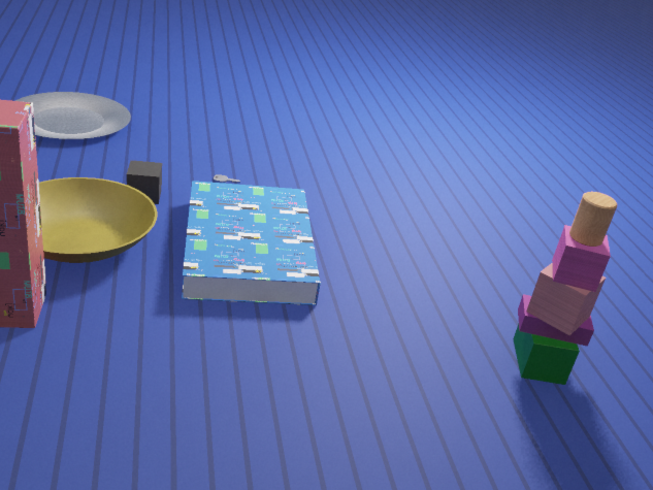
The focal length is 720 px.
The z-distance from the camera to the plate seen at <75, 115> is 116 centimetres.
From the lens, the surface at <6, 162> is about 63 centimetres away.
Relative to the camera, the cube seen at <579, 262> sits at a depth of 70 centimetres.
In camera coordinates, the cylinder seen at <592, 219> has a depth of 68 centimetres.
Between the surface at <104, 138> and the surface at <297, 229>, the one lying at greater depth is the surface at <104, 138>.
In the real scene, the cylinder seen at <592, 219> and the plate seen at <75, 115> are separated by 83 centimetres, point to point.
Between the surface at <54, 158> and the surface at <193, 246>, the nearer to the camera turns out to be the surface at <193, 246>.
